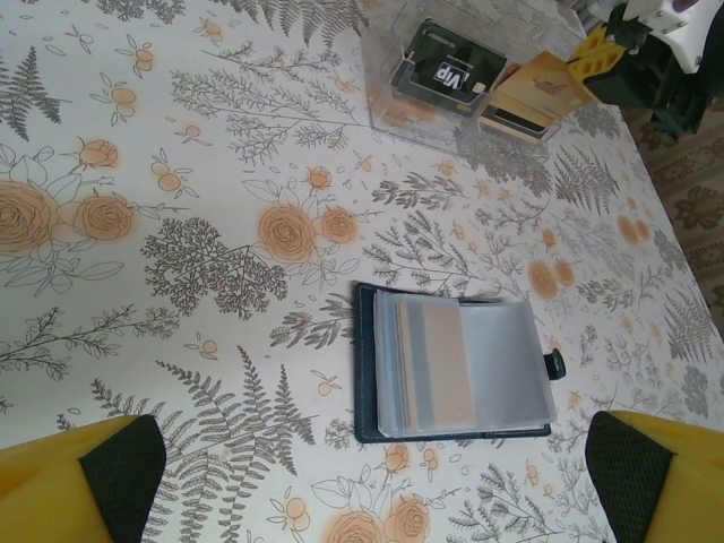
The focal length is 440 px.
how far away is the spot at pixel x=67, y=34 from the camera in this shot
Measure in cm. 26.1 centimeters.
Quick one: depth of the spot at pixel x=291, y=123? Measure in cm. 32.8 centimeters.
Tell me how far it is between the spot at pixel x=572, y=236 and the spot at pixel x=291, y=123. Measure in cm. 32.9 centimeters.
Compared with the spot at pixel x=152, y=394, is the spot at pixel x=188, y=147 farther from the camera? Yes.
